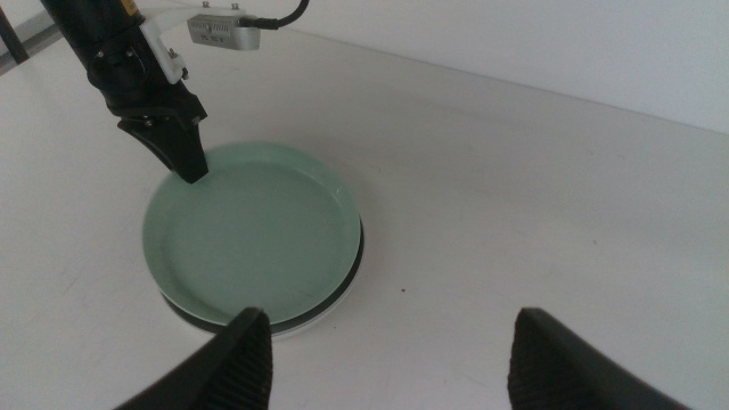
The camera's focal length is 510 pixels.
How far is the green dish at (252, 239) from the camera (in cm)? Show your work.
True size ≈ 19.4 cm
Edges: (143, 226), (360, 243)
Size in pixels = sqrt((360 - 143)^2 + (243 - 226)^2) = 218 px
Distance = focal length * true size / size in pixels = 510 * 19.4 / 218 = 45.4 cm
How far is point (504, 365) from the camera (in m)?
0.41
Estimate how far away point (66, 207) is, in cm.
53.1
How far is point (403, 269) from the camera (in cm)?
46.9
